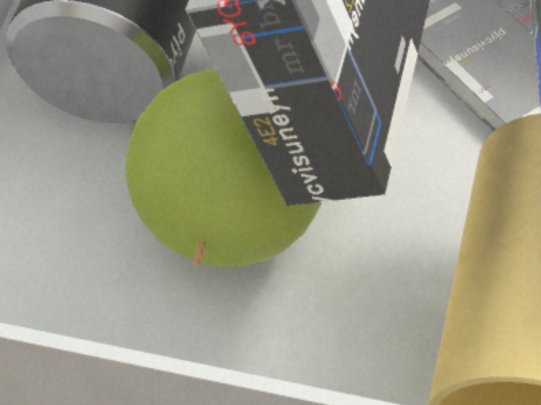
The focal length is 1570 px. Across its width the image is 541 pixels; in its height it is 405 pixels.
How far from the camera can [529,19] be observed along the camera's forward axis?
0.699 meters

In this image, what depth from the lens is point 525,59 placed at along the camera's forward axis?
685mm

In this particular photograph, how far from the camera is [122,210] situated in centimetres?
65.6

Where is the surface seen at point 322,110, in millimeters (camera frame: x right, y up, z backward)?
(18, 31, -531)

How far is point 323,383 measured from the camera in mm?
605

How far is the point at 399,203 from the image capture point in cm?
65.5

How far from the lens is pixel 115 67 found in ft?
2.119

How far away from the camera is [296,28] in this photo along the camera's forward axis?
0.507m

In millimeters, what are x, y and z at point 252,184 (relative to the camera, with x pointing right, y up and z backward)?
(-7, 7, -581)

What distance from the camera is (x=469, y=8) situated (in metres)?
0.703

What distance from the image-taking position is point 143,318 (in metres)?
0.624
